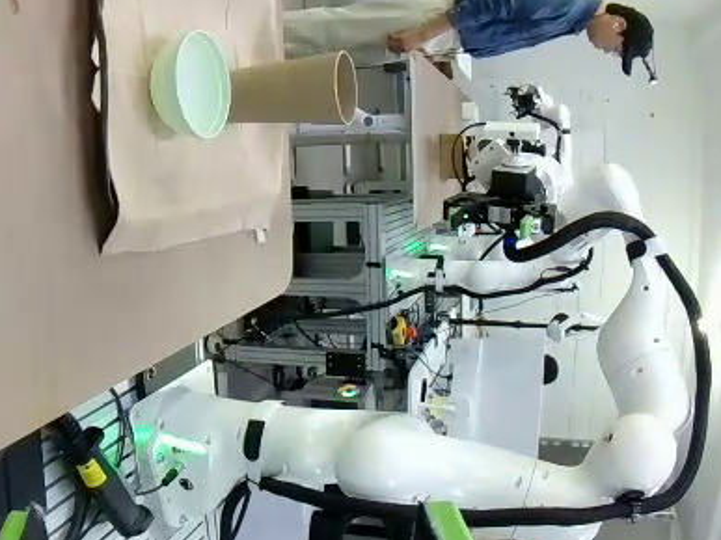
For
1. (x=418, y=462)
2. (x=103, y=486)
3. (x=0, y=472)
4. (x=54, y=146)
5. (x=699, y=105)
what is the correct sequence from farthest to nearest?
(x=699, y=105) > (x=418, y=462) > (x=103, y=486) > (x=0, y=472) > (x=54, y=146)

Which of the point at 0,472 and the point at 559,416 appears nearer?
the point at 0,472

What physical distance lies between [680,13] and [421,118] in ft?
11.364

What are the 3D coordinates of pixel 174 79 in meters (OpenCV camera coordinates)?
(-0.173, -0.185, 0.612)

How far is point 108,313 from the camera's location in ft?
2.018

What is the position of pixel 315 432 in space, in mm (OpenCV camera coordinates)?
(-58, 220, 895)

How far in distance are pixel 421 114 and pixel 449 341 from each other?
38.22 inches

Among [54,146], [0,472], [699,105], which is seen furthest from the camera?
[699,105]

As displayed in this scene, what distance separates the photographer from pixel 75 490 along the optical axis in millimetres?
756

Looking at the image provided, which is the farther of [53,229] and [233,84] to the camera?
[233,84]

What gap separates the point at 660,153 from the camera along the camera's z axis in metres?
4.976

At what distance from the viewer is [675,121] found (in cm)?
487.5

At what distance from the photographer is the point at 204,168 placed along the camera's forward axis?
76.7 centimetres

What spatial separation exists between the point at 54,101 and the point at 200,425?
0.535 m

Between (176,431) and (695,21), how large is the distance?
5.110m

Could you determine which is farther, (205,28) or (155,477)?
(155,477)

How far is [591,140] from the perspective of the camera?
513.4 centimetres

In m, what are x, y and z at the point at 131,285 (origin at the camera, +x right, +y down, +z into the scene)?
(-0.228, 0.014, 0.650)

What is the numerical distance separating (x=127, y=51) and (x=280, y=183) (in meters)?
0.433

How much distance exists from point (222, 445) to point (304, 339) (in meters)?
1.747

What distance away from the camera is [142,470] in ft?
2.915

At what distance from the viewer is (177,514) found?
3.111 ft

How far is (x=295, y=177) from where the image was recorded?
3436mm
